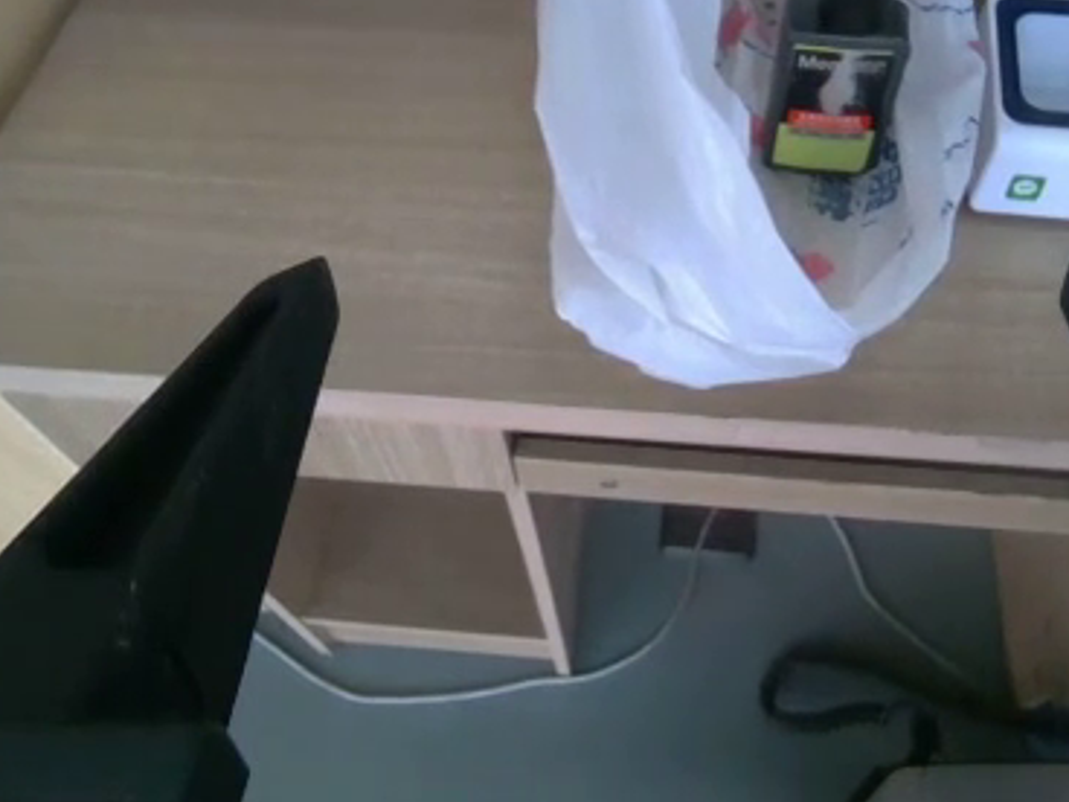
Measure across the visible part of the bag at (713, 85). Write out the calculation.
Actual size ≈ 22.1 cm
Edges: (538, 85), (983, 85)
Size in pixels = 983 - 538 = 445 px
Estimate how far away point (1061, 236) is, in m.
0.52
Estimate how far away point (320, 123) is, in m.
0.57
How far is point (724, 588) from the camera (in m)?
1.14
